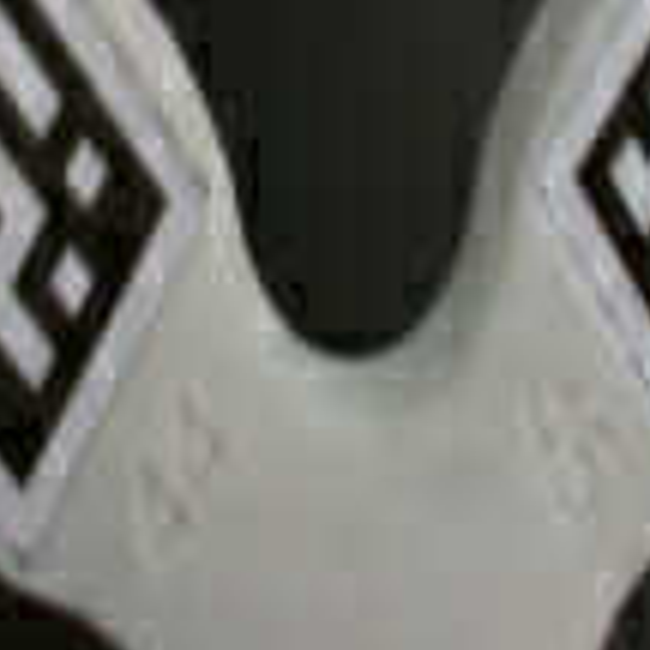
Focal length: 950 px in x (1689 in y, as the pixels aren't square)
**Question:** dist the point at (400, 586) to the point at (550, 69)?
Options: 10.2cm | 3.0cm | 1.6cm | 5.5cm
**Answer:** 3.0cm

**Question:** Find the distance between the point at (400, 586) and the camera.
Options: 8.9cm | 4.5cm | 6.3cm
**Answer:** 8.9cm

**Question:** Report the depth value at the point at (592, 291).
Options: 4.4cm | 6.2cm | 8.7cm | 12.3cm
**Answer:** 8.7cm

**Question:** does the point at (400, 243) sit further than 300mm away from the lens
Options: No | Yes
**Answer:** No

